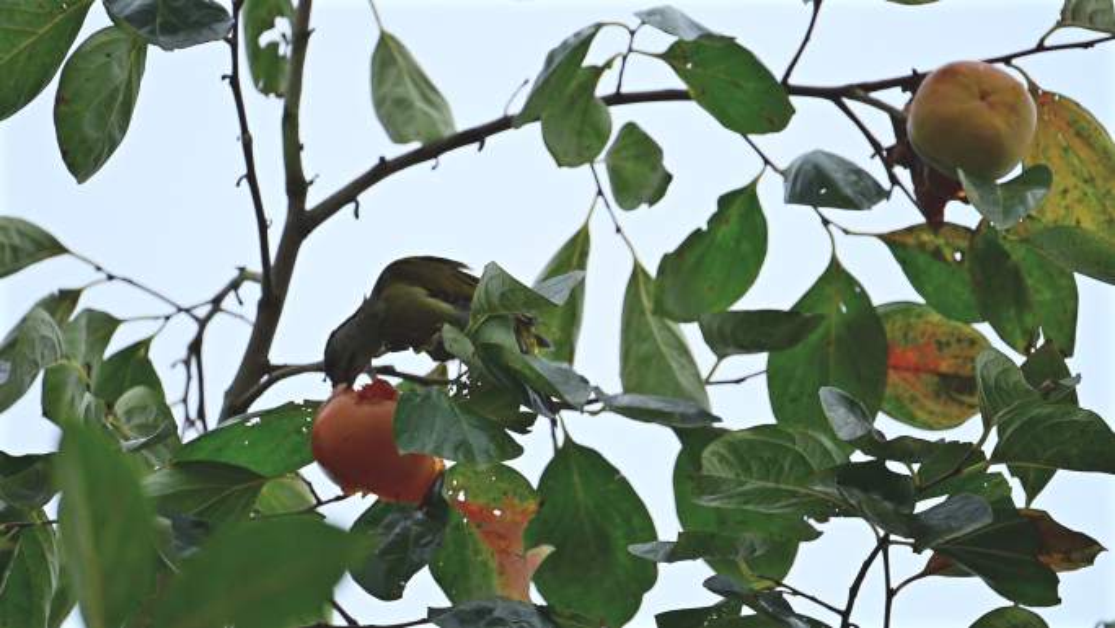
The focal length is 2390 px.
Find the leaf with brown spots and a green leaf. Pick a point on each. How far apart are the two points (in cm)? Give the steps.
Leaf with brown spots: pixel (929, 367), depth: about 131.2 cm
Green leaf: pixel (830, 353), depth: about 128.7 cm
Gap across the image: about 5.8 cm
Depth gap = 131.2 - 128.7 = 2.5 cm
Straight-line distance = sqrt(gap across the image^2 + depth gap^2) = sqrt(5.8^2 + 2.5^2) = 6.3 cm
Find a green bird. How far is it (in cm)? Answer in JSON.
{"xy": [408, 317], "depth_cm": 117.0}
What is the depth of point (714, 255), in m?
1.306
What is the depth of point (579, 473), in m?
1.192
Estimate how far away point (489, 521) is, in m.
1.210
